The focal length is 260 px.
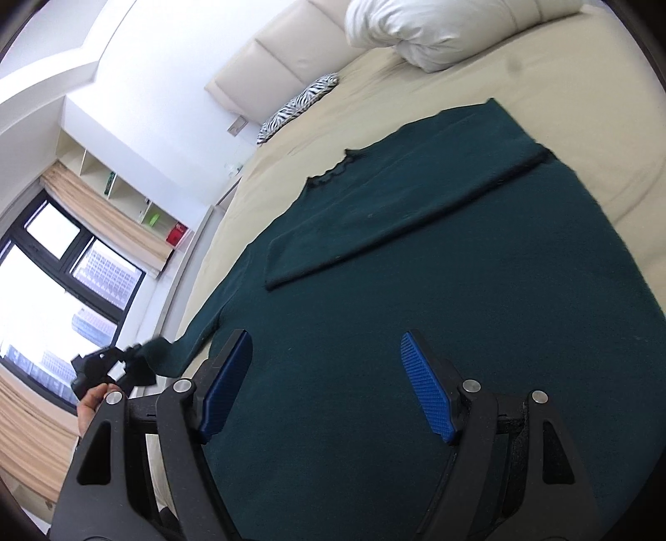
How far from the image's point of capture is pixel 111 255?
6.011 ft

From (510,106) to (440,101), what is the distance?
14.1cm

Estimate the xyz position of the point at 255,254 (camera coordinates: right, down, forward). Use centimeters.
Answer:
(-12.5, -2.6, 44.4)

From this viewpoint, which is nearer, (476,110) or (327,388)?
(327,388)

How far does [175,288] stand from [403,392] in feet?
4.966

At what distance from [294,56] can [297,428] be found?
179.1 cm

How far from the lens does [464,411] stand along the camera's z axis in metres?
0.063

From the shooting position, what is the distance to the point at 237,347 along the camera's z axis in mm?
97

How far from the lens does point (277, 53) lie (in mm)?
1187

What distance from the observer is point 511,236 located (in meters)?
0.156

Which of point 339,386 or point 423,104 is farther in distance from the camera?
point 423,104

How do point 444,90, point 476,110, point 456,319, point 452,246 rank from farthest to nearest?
point 444,90 → point 476,110 → point 452,246 → point 456,319

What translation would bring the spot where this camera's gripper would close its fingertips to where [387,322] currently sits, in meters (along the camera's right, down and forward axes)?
(0.047, 0.005, 0.069)

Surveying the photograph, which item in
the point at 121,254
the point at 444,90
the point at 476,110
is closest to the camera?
the point at 476,110

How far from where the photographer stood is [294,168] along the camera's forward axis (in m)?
0.610

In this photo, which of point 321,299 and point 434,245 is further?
point 321,299

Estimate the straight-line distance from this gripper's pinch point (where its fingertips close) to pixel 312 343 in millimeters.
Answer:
118

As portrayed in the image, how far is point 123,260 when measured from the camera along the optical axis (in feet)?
6.325

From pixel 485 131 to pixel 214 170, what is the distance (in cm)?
218.8

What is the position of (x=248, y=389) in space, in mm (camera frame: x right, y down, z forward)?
(-90, 138, 265)

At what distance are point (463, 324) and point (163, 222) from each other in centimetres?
254.6

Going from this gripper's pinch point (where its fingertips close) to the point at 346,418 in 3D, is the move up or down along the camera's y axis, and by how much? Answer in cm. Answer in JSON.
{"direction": "down", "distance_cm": 7.6}

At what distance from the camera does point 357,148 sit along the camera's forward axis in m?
0.427

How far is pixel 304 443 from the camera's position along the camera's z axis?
180 millimetres

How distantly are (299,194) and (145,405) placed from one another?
0.463m

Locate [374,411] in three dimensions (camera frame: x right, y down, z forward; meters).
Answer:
(0.034, 0.101, 0.161)

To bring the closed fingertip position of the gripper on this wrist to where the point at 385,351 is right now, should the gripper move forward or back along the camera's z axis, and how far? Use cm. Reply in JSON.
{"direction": "forward", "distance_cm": 5.6}
